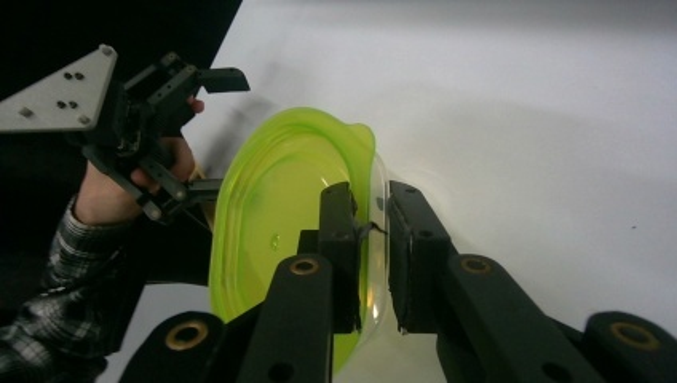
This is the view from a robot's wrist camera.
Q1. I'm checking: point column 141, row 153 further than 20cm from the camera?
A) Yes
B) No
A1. A

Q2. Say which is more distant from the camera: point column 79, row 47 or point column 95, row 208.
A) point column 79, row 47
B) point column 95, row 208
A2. A

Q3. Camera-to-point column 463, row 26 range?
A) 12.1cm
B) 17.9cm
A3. B

